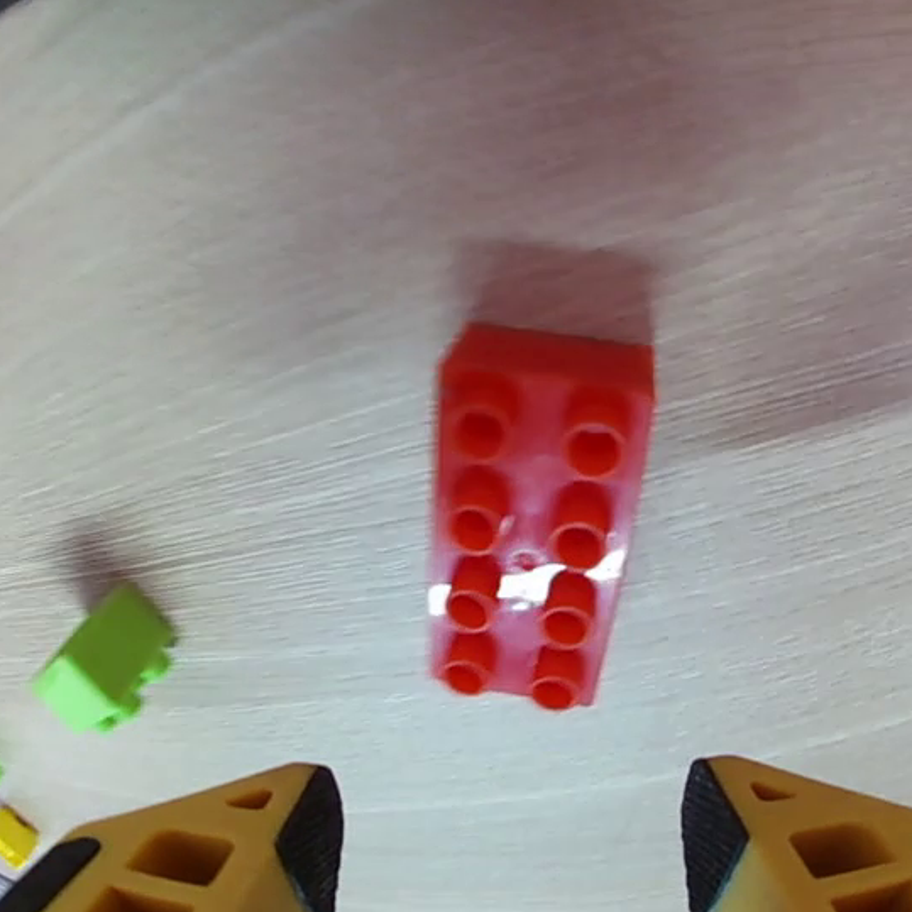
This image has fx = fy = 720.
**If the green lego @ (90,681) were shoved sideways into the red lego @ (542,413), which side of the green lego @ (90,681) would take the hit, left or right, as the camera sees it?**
Right

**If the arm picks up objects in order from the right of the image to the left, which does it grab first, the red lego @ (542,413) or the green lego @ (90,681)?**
The red lego

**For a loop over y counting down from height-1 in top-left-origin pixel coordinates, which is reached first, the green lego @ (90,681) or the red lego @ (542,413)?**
The green lego

